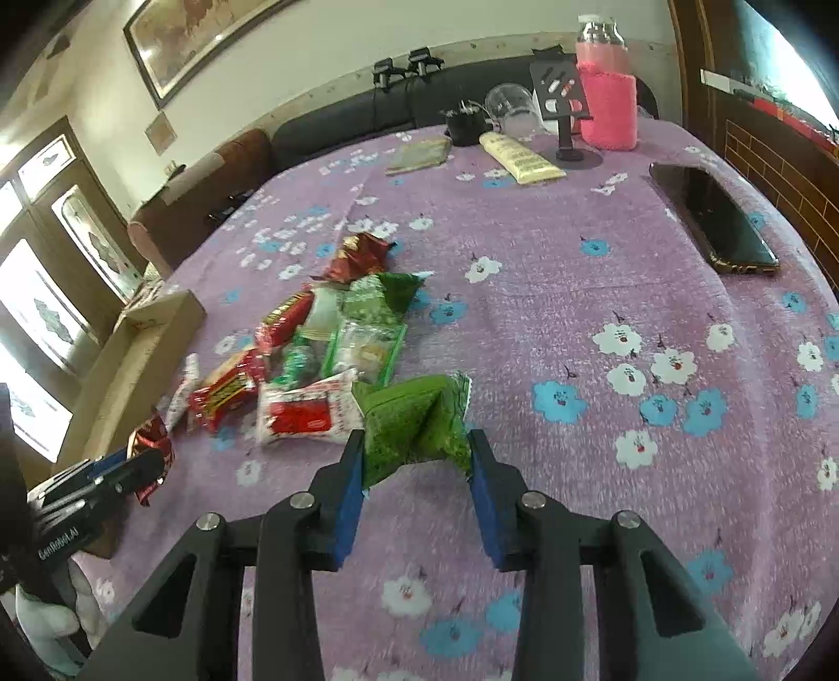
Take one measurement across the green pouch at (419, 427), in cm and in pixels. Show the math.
Real span ≈ 3.4 cm
Opposite edges: (365, 434), (462, 422)
Apparent span = √((462 - 365)² + (434 - 422)²) = 98 px
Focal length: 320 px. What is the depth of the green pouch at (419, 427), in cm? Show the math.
Depth = focal length · real span / apparent span = 320 · 3.4 / 98 = 11.1 cm
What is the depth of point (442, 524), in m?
0.121
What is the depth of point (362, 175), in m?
0.422
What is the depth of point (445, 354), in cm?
17.6
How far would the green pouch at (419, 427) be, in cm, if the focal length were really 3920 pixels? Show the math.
Depth = focal length · real span / apparent span = 3920 · 3.4 / 98 = 136.0 cm
